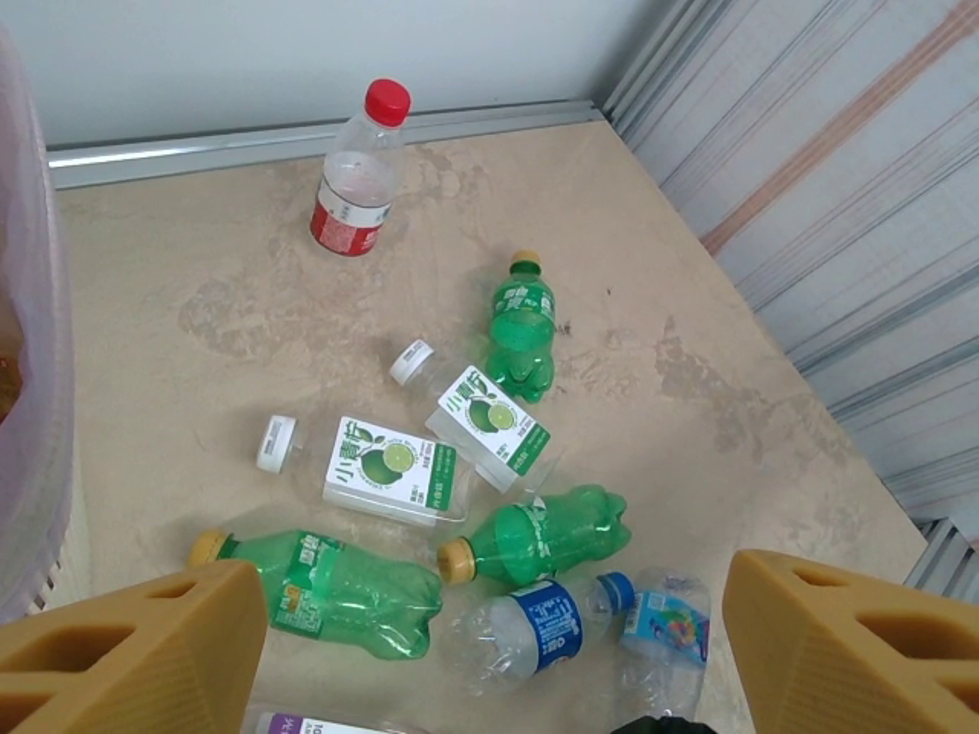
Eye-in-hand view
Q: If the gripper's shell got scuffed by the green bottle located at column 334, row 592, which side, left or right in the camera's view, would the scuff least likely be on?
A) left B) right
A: B)
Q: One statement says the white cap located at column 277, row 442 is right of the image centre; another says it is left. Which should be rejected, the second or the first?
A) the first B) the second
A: A)
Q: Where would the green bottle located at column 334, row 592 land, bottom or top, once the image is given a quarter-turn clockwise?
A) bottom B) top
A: B)
